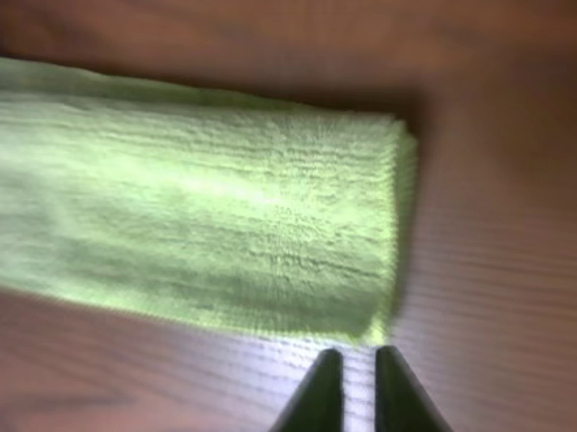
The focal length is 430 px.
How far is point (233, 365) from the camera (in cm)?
20.6
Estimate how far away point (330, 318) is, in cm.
18.5
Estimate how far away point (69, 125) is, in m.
0.195
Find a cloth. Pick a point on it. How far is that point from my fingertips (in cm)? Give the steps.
Where the fingertips would meet: at (352, 379), depth: about 9.5 cm
Cloth: at (152, 198), depth: about 19.0 cm
Ahead = object depth - fingertip depth = 19.0 - 9.5 = 9.5 cm
Right of the fingertips: about -9.0 cm
Down from the fingertips: about -4.6 cm
Straight-line distance = sqrt(ahead^2 + right^2 + down^2) = sqrt(9.5^2 + (-9.0)^2 + (-4.6)^2) = 13.9 cm
